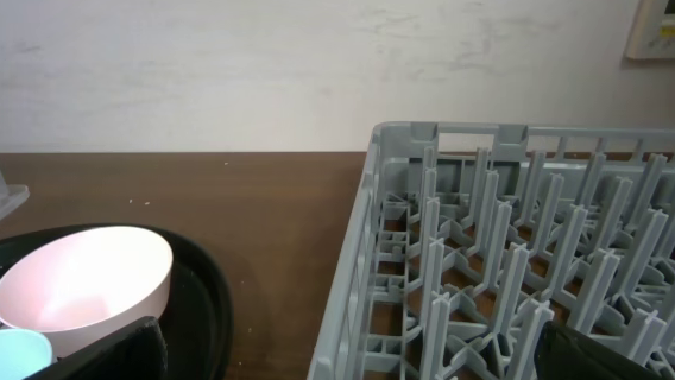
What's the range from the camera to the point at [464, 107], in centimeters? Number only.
58.1
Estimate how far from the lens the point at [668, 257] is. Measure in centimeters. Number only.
33.9
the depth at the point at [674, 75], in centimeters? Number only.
53.2
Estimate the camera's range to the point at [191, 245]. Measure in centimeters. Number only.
38.2
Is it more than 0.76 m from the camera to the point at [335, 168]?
No.
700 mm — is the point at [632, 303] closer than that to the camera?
Yes.
